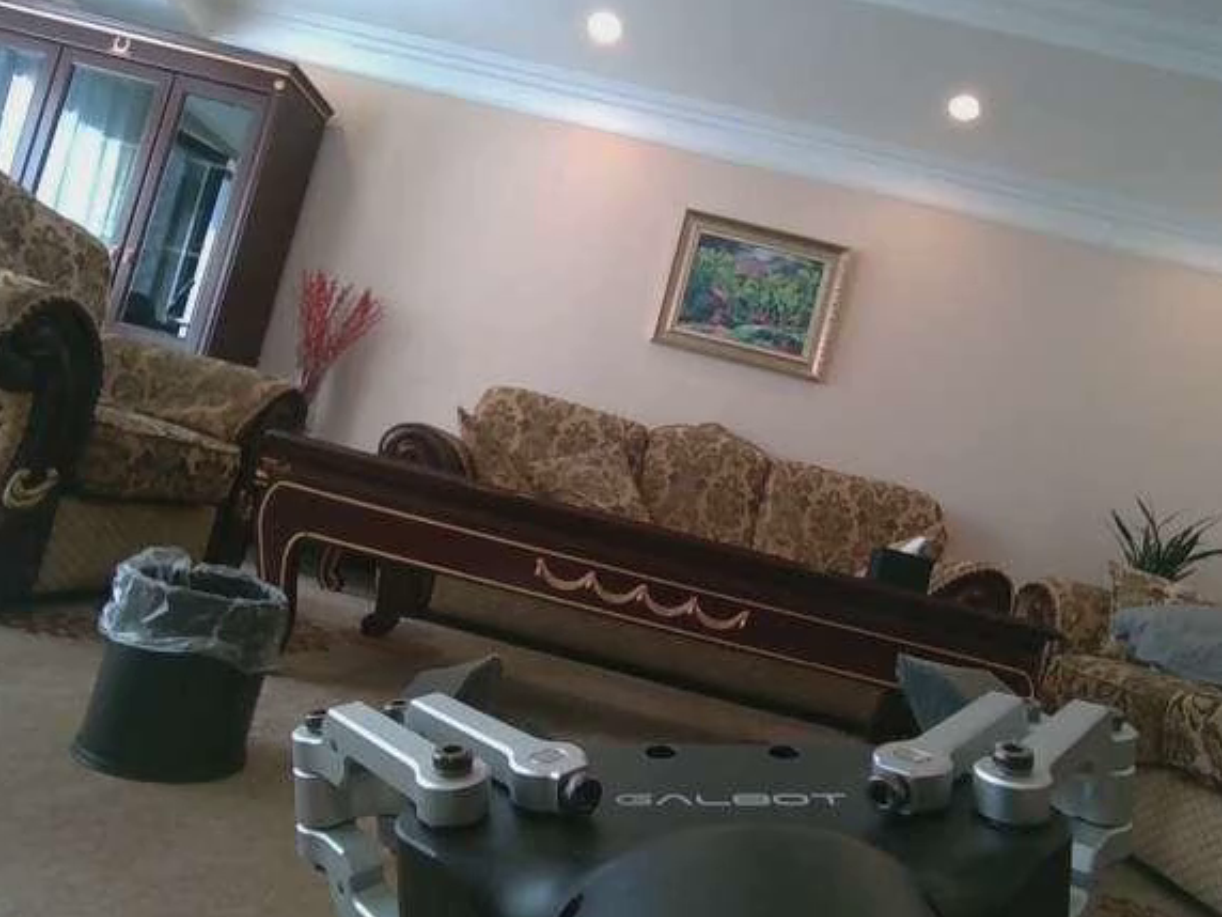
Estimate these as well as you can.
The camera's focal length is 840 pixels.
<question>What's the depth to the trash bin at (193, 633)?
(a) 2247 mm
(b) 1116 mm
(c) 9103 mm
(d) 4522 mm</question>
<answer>b</answer>
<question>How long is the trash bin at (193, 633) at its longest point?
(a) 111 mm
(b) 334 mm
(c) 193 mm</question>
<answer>b</answer>
